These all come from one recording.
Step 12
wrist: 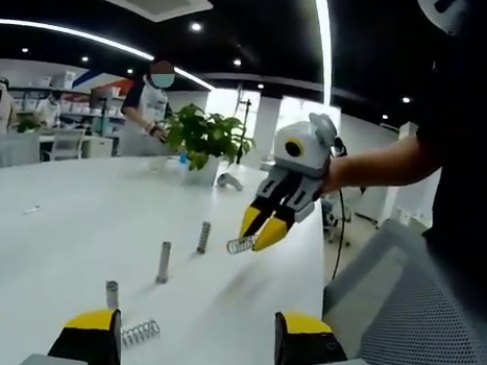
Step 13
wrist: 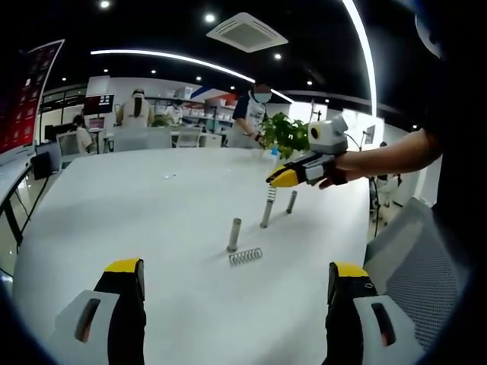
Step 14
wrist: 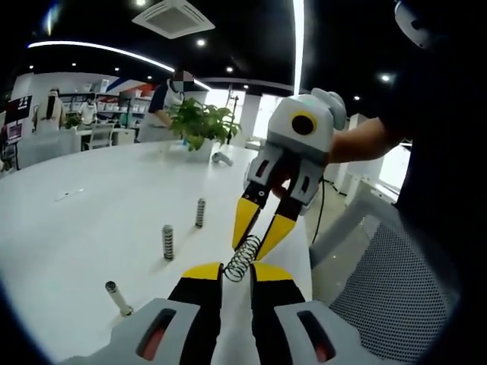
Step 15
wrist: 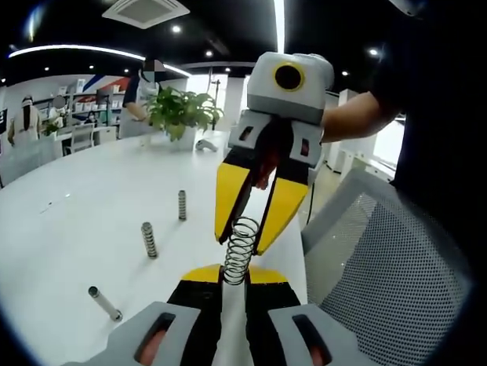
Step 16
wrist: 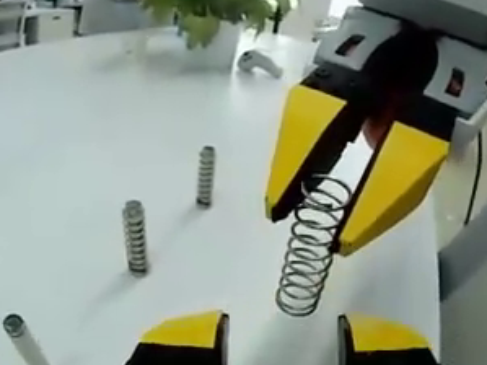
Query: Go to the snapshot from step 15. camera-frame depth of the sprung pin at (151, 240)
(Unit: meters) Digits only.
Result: 0.18
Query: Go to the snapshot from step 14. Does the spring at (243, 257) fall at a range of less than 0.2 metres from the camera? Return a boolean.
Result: true
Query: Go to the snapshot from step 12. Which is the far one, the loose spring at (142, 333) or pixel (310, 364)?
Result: loose spring at (142, 333)
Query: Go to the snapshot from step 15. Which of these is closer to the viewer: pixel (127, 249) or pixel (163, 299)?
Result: pixel (163, 299)
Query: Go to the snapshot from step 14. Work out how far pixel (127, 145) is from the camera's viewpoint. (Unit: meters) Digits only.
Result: 0.95
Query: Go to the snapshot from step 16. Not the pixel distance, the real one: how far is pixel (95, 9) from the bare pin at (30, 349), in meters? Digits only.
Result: 1.57
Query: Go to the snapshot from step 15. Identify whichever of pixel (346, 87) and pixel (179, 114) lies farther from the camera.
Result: pixel (346, 87)
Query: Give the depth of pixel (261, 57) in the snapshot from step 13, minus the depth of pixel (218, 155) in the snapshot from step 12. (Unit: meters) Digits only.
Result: 2.21
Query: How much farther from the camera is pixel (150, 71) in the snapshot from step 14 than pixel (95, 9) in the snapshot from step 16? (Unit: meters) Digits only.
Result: 2.28
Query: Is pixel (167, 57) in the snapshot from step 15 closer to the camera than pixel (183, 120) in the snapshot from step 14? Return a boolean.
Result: false
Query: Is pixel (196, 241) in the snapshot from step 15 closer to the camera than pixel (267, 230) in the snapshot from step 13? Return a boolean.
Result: true
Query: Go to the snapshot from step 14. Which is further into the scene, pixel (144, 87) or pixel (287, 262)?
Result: pixel (144, 87)
